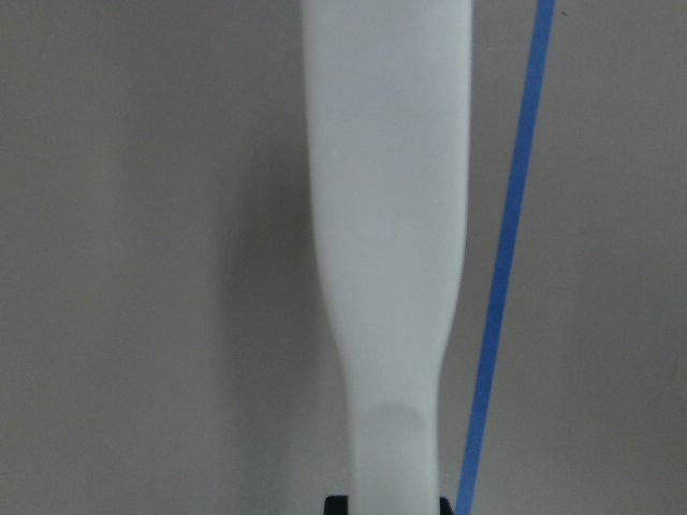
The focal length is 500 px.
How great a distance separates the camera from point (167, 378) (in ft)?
0.962

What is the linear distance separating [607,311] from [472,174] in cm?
11.9

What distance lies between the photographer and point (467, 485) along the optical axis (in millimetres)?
312

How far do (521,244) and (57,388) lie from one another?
0.942 feet

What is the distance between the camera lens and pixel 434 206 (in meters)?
0.144

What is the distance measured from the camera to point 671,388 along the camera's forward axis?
31.1 cm

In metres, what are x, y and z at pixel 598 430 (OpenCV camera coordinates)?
(0.160, 0.110, 0.312)

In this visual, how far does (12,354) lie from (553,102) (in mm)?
346

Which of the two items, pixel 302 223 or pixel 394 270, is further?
pixel 302 223

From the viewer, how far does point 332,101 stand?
0.140m

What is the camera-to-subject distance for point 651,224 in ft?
0.975

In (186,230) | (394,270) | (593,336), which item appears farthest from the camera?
(593,336)

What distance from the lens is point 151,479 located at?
11.82 inches

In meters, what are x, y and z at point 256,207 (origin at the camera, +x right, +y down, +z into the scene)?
(-0.051, -0.028, 0.283)

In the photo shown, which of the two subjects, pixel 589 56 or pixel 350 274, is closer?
pixel 350 274

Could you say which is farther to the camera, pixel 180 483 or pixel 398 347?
pixel 180 483

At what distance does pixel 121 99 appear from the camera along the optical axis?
10.76 inches

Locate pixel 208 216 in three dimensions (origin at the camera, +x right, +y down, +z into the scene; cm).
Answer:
(-7.7, -2.3, 28.3)

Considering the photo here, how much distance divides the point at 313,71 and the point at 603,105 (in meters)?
0.218

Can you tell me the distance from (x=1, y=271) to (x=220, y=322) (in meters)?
0.127

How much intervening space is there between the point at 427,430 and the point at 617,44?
0.844 ft

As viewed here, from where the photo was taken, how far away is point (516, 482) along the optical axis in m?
0.313

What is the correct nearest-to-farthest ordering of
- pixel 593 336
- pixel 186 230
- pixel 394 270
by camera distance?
pixel 394 270, pixel 186 230, pixel 593 336
